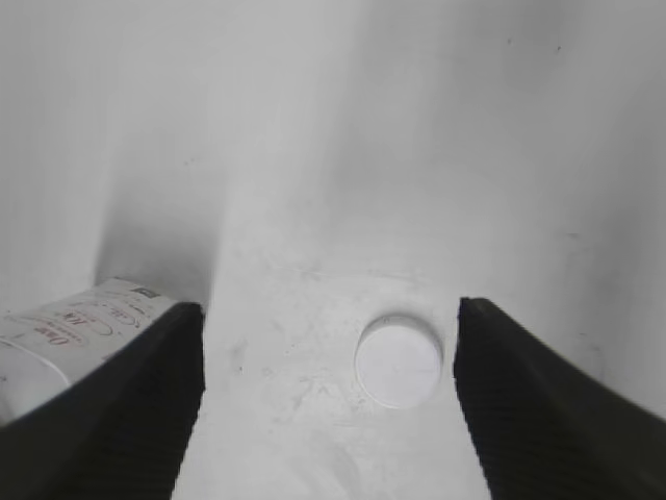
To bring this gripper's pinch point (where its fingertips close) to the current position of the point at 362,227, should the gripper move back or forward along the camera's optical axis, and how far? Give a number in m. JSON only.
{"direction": "forward", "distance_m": 0.118}

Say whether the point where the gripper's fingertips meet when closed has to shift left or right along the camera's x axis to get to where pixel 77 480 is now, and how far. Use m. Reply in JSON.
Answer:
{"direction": "left", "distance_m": 0.031}

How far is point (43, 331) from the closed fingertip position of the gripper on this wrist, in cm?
11.9

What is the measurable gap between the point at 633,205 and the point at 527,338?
0.151 meters

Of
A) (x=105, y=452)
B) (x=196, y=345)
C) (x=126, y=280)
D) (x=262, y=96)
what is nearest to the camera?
(x=105, y=452)

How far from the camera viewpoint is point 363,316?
24.4cm

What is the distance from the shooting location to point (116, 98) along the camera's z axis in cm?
25.4

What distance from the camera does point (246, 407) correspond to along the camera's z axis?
261mm

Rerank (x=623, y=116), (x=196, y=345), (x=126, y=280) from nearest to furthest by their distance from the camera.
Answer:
(x=196, y=345), (x=623, y=116), (x=126, y=280)

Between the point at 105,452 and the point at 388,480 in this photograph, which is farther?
the point at 388,480

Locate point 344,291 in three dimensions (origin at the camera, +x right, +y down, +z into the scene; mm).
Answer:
(5, 29, 244)

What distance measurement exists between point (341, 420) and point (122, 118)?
18.5 cm

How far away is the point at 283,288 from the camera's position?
25.0 cm

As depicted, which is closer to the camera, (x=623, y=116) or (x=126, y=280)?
(x=623, y=116)

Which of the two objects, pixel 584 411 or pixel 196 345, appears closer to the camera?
pixel 584 411

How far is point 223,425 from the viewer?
26.5 cm

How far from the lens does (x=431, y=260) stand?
0.235 meters

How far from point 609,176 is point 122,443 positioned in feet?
0.686

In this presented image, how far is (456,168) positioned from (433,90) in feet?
0.117

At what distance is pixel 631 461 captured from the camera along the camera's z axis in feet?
0.202

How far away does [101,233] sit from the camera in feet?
0.870

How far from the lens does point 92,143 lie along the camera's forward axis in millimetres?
260

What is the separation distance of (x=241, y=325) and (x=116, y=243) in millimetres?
78

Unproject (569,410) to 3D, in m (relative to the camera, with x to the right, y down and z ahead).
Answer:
(0.034, 0.026, 0.075)

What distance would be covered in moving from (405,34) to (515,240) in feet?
0.336

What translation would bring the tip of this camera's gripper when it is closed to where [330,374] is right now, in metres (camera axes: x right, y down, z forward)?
(-0.001, 0.045, 0.130)

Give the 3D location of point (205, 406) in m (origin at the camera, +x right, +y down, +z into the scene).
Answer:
(-0.067, 0.091, 0.265)
